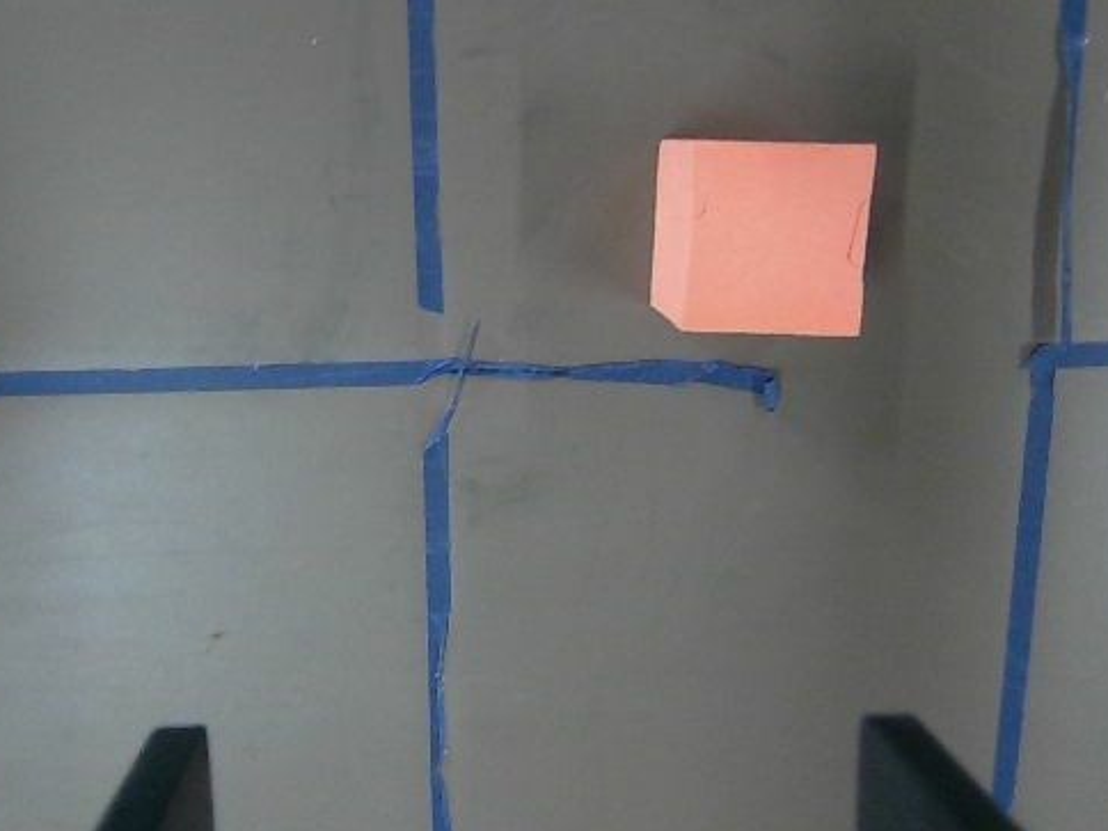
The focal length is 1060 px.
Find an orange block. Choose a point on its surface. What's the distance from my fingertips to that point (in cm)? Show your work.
Where the fingertips would meet: at (527, 742), depth: about 16.0 cm
Orange block: at (761, 220), depth: about 35.4 cm
Ahead = object depth - fingertip depth = 35.4 - 16.0 = 19.4 cm
Right of the fingertips: about 9.2 cm
Down from the fingertips: about -10.4 cm
Total distance = sqrt(ahead^2 + right^2 + down^2) = sqrt(19.4^2 + 9.2^2 + (-10.4)^2) = 23.9 cm
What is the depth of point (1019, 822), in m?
0.46
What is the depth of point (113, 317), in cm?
42.3
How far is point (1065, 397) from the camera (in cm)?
42.4
